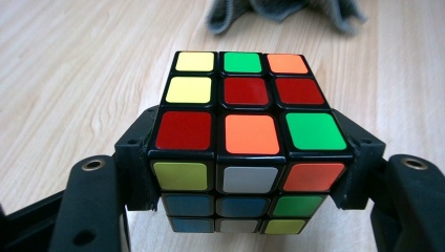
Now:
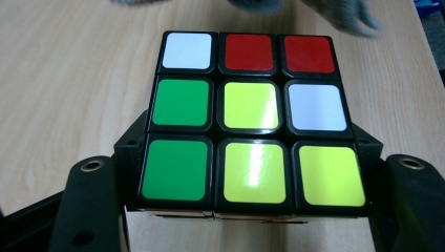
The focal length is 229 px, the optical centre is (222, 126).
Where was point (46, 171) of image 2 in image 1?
[110, 119]
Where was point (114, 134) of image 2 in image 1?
hidden
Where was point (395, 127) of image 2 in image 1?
out of view
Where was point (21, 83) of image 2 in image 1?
[91, 44]
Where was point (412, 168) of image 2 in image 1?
on the gripper
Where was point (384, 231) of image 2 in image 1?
on the gripper
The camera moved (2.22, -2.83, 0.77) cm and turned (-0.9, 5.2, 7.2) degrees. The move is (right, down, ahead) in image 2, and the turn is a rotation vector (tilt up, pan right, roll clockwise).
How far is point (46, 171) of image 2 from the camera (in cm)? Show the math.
In image 1: (110, 119)
Lens distortion: small
With the camera's turn undone = (110, 119) rotated by (0.9, -5.2, -7.2) degrees = (83, 131)
Shift in y = 131 - 171 = -40 px
Pixels from centre = 131 - 126 = 5 px
Depth = (focal length · move down - pixels from centre · move ahead) / shift = (229 · (-2.83) - 5 · 0.77) / (-40) = (-648.07 - 3.85) / (-40) = -651.92 / (-40) = 16.3 cm
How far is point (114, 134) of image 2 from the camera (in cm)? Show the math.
In image 1: hidden, so can't triangulate
Depth ≈ 17.0 cm
